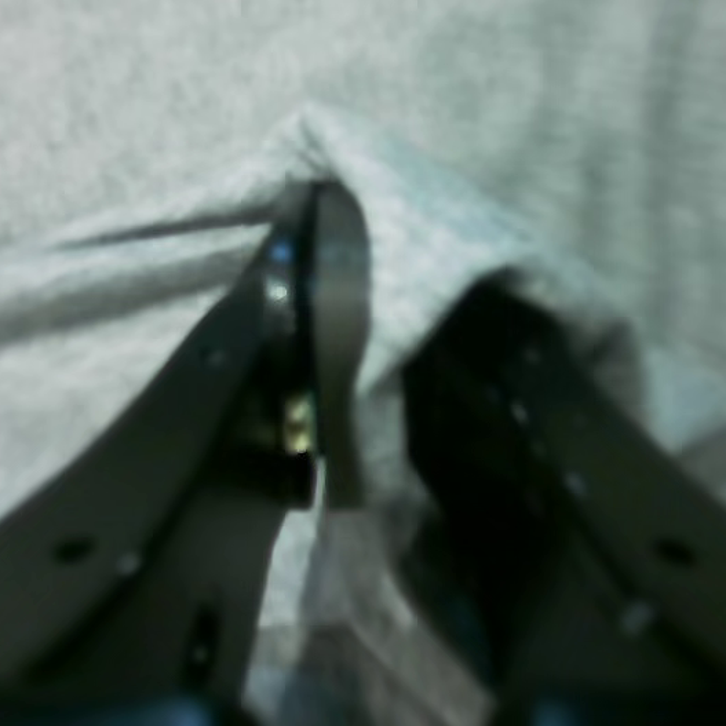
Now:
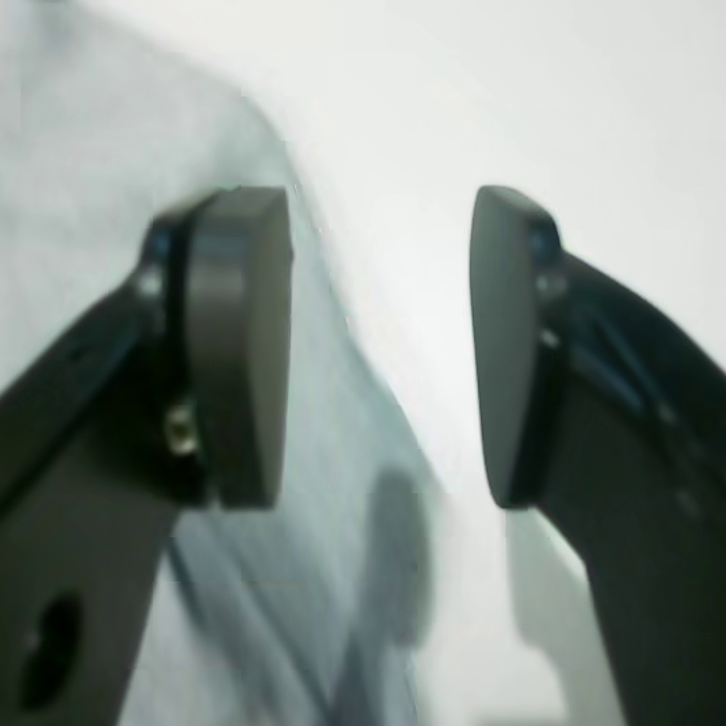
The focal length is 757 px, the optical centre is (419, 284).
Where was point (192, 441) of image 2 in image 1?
on the gripper
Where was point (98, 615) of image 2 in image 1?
on the gripper
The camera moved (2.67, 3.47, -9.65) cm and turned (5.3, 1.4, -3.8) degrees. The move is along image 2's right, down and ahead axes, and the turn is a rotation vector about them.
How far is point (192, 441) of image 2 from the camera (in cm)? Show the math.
Match in image 1: it moves with the camera, so can't triangulate
Depth ≈ 8.9 cm
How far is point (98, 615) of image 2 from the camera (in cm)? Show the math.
Match in image 1: it moves with the camera, so can't triangulate
Depth ≈ 7.6 cm
